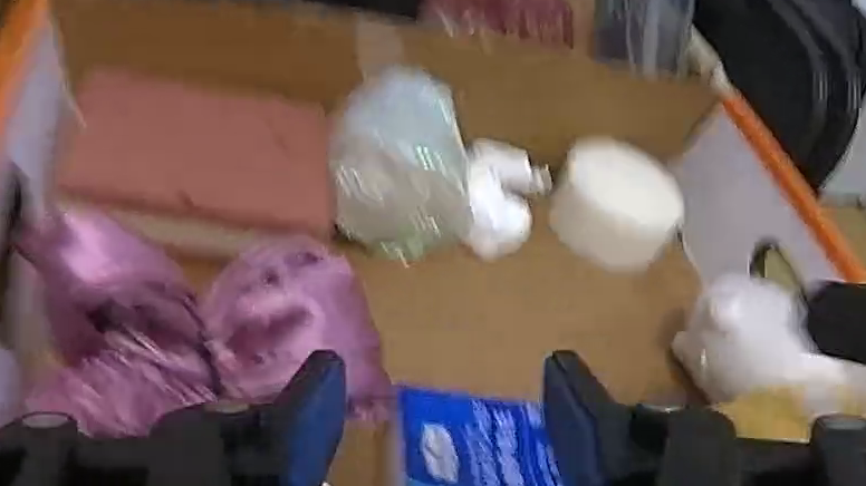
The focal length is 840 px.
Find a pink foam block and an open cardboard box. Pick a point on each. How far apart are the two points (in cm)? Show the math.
Pink foam block: pixel (201, 148), depth ≈ 30.0 cm
Open cardboard box: pixel (183, 29), depth ≈ 31.4 cm
Difference in the image plane ≈ 4.9 cm
Depth difference = 31.4 - 30.0 = 1.4 cm
Straight-line distance = √(difference in the image plane² + depth difference²) = √(4.9² + 1.4²) = 5.1 cm
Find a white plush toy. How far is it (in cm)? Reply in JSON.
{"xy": [749, 333], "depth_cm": 29.6}
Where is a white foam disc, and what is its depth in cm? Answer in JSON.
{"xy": [612, 202], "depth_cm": 36.3}
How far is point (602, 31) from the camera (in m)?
0.551
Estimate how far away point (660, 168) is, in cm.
39.7
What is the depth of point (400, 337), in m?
0.301
